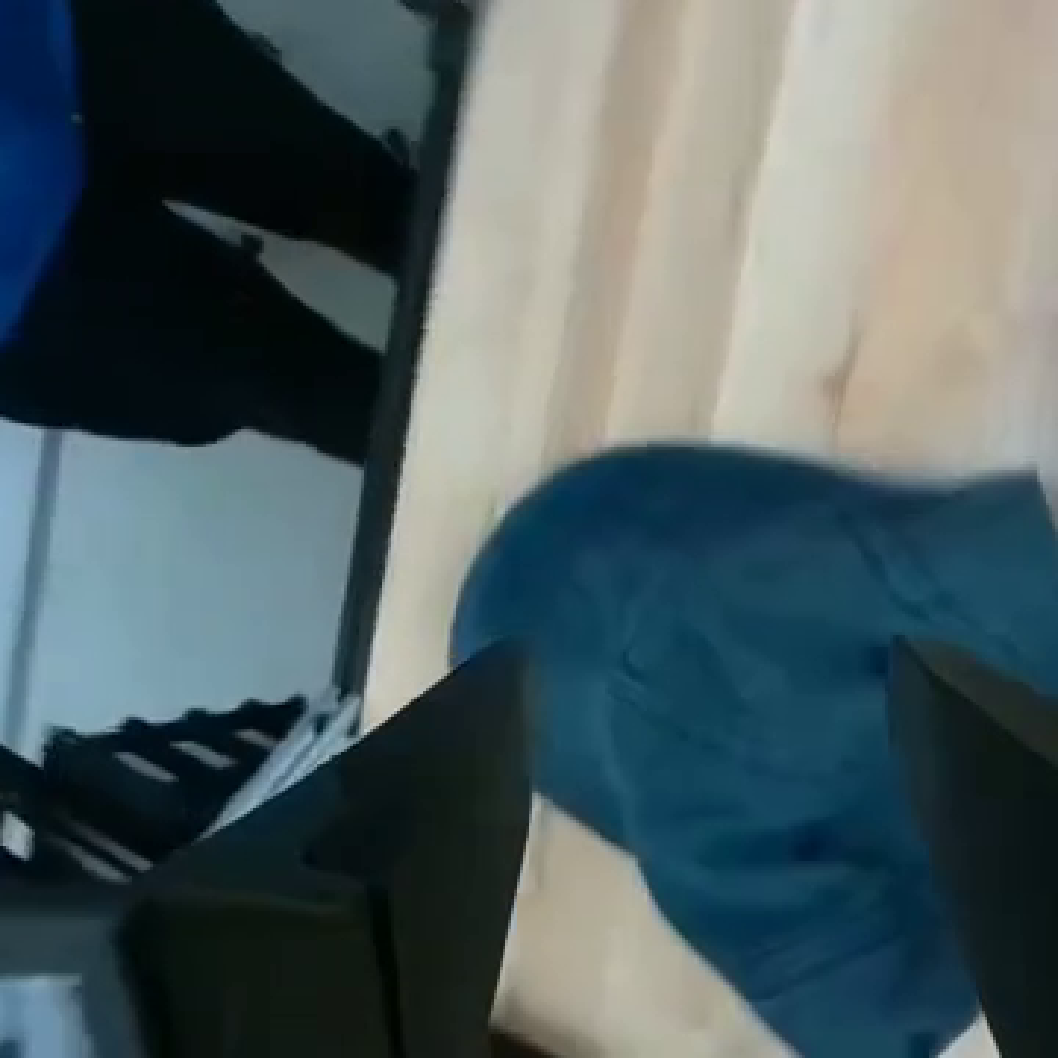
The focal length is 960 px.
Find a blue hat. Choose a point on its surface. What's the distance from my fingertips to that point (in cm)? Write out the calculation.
Where the fingertips would meet: at (733, 685), depth ≈ 10.9 cm
Blue hat: at (709, 577), depth ≈ 29.1 cm
Ahead = object depth − fingertip depth = 29.1 − 10.9 = 18.2 cm
Right of the fingertips ≈ 1.0 cm
Down from the fingertips ≈ -0.2 cm
Distance = √(ahead² + right² + down²) = √(18.2² + 1.0² + (-0.2)²) = 18.2 cm
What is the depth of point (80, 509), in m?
2.04
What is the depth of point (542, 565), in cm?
33.5
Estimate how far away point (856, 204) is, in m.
0.32
